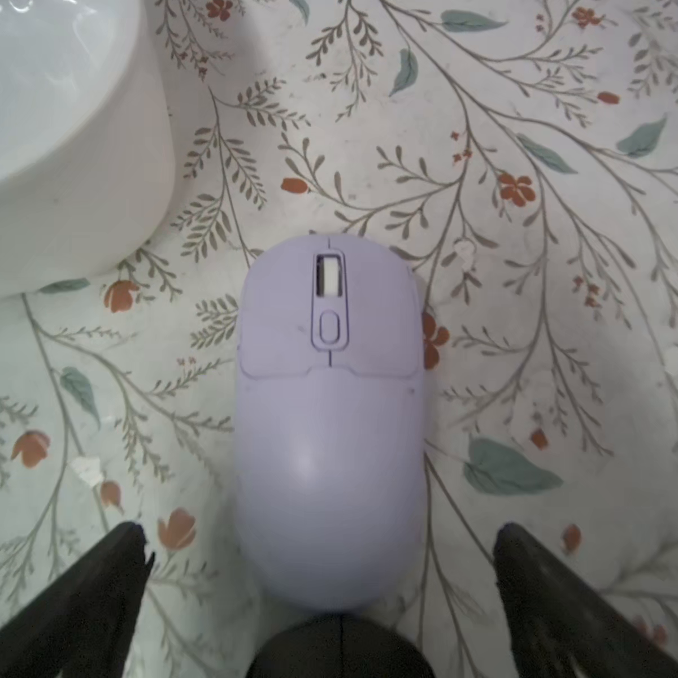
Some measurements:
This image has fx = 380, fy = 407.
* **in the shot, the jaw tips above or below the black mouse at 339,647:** Above
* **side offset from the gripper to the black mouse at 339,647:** 0.5 cm right
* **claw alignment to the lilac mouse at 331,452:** 0.2 cm right; 1.8 cm up
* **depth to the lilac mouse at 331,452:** 9.9 cm
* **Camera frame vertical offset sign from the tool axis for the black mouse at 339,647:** Down
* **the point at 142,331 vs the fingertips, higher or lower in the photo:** Higher
